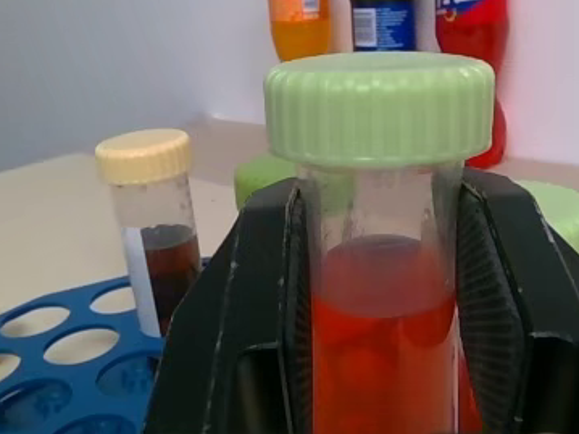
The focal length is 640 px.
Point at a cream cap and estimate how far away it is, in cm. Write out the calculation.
Pixel: (150, 155)
Endpoints: (98, 162), (189, 151)
Size in pixels = √((189 − 98)² + (162 − 151)²) = 92 px
Real size ≈ 3.2 cm
Depth = focal length × real size / size in pixels = 640 × 3.2 / 92 = 22.3 cm
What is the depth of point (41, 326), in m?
0.272
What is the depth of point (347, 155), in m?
0.082
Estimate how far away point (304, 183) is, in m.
0.092
